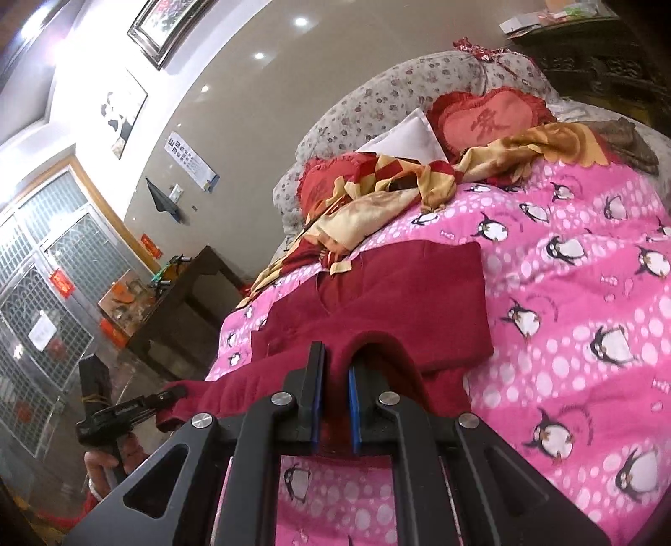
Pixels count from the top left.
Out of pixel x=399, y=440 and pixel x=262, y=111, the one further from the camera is pixel x=262, y=111.
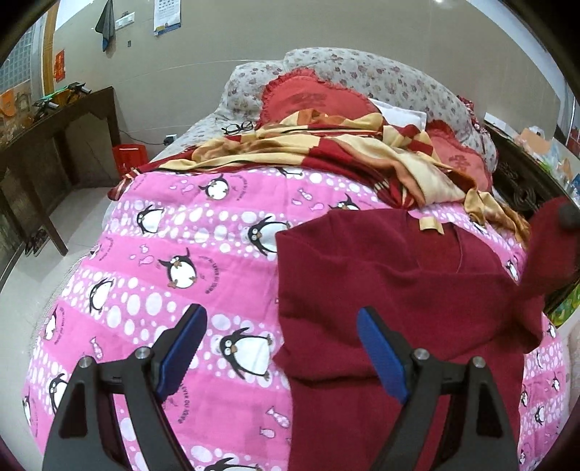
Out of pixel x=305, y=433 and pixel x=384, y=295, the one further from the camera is pixel x=384, y=295.
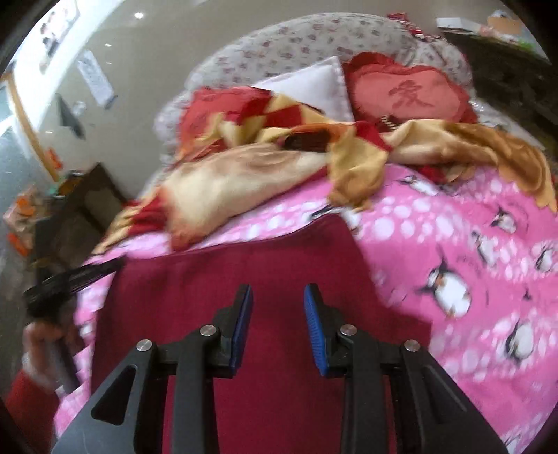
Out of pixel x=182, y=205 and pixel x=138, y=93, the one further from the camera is pixel x=138, y=93.
